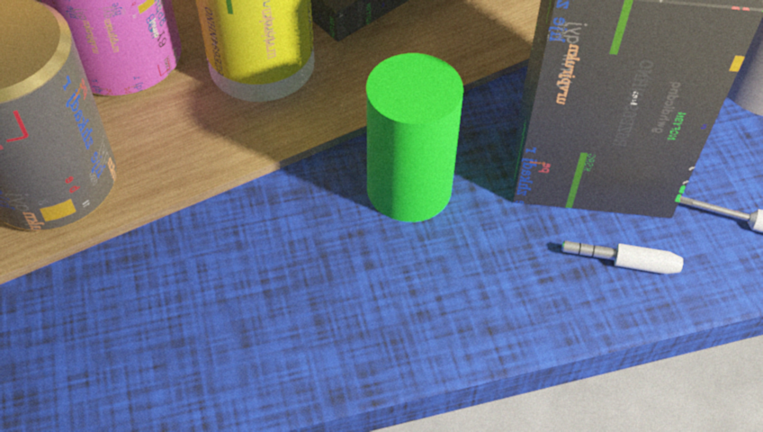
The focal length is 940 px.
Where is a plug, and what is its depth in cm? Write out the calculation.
Location: (630, 256)
Endpoints: (561, 245), (681, 265)
Apparent span = √((681 − 561)² + (265 − 245)²) = 122 px
Physical span ≈ 6.5 cm
Distance from the camera = focal length × physical span ÷ apparent span = 940 × 6.5 ÷ 122 = 50.1 cm
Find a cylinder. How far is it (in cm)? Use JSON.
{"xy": [412, 135], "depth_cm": 47.4}
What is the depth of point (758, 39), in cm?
55.1
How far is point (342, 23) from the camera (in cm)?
60.0
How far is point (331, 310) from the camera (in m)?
0.500
